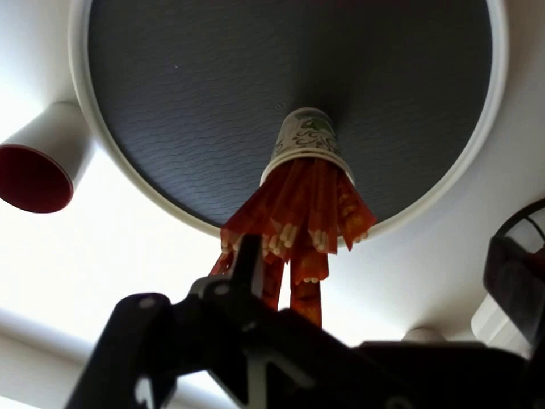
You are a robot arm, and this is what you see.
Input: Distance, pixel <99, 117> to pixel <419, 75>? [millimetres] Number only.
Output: 360
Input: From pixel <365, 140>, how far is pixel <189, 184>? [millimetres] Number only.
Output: 233
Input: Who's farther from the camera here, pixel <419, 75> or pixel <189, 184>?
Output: pixel <189, 184>
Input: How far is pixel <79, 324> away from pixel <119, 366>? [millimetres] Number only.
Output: 795
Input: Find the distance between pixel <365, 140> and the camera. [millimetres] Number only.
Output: 479
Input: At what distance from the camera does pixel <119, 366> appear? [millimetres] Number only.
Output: 87
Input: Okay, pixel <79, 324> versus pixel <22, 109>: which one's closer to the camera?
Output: pixel <22, 109>
